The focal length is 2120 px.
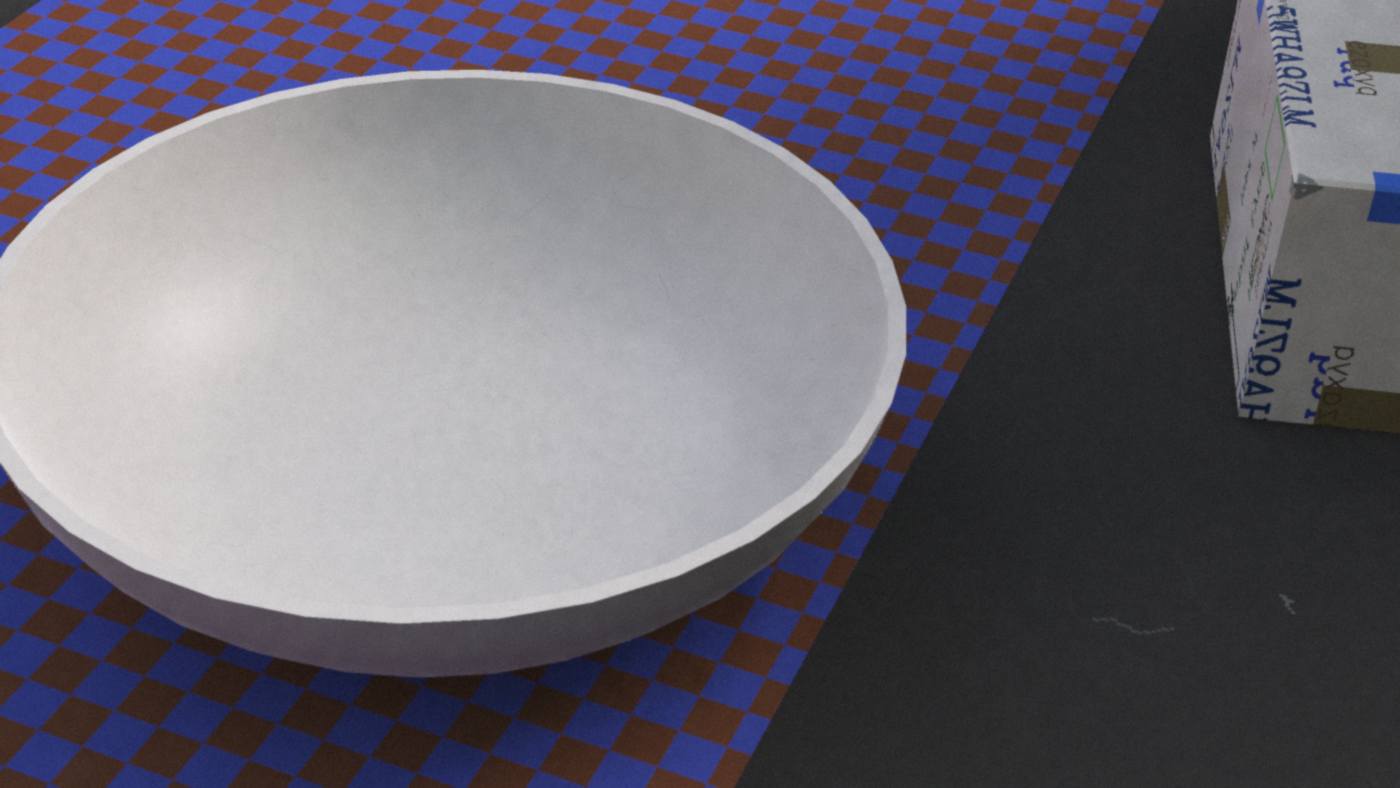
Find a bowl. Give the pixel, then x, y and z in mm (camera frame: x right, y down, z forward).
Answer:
[442, 367], at (-49, -5, 403)

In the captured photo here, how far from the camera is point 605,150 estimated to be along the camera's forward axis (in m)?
0.416

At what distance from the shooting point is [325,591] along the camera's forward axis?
353 millimetres

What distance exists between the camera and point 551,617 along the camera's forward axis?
0.300m

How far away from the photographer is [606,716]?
0.339 meters

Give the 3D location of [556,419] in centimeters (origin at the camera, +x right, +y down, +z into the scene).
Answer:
(-2.7, 0.5, 39.1)

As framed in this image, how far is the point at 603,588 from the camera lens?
30.2 centimetres

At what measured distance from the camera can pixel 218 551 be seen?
14.07 inches

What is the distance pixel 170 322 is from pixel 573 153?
0.085 metres

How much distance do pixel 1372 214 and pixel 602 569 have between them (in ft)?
0.488

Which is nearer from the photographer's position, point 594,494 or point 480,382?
point 594,494

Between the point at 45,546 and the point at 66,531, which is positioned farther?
the point at 45,546

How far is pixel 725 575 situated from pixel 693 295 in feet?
0.334

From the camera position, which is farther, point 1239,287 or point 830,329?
point 1239,287

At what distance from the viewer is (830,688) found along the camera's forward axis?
0.345 m

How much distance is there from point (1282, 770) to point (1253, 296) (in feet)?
0.340

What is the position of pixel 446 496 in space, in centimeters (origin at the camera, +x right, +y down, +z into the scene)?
(-4.5, 1.8, 37.3)

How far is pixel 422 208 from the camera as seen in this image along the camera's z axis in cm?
41.8
